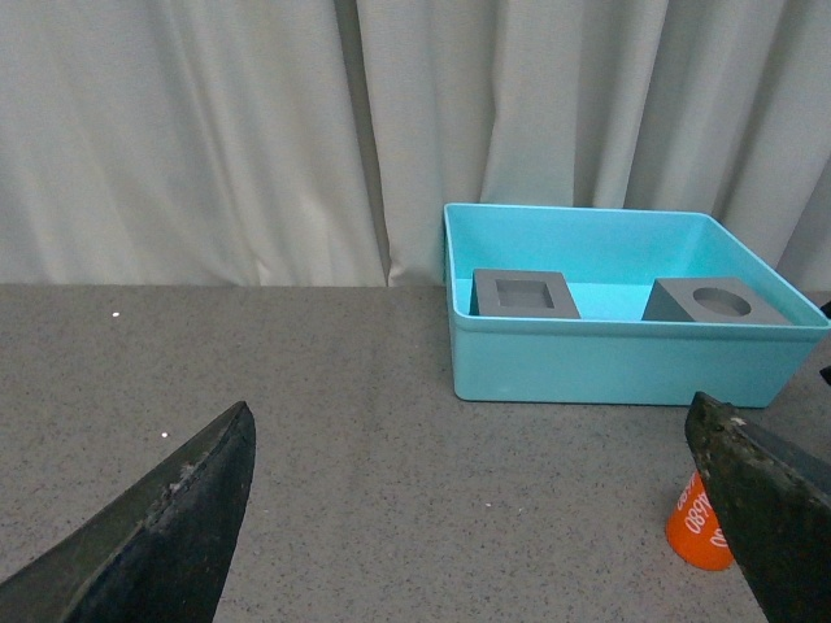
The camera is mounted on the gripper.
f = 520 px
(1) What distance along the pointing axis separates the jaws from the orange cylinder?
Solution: The approach-axis offset between the TCP and the orange cylinder is 14.7 centimeters.
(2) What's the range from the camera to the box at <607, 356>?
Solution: The camera sees the box at <607, 356> at a depth of 44.1 centimeters.
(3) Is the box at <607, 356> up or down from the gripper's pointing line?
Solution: In the gripper's frame, the vertical direction toward the box at <607, 356> is down.
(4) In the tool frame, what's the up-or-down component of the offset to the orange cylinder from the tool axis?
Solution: On the wrist cam picture, the orange cylinder is away from where the fingers aim, vertically, by 22.8 centimeters down.
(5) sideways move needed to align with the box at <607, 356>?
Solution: For the fingers to line up with the box at <607, 356>, the hand should shift 15.4 centimeters right.
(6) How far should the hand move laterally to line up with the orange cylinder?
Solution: The sideways correction needed to align the end effector with the orange cylinder is 17.6 centimeters right.
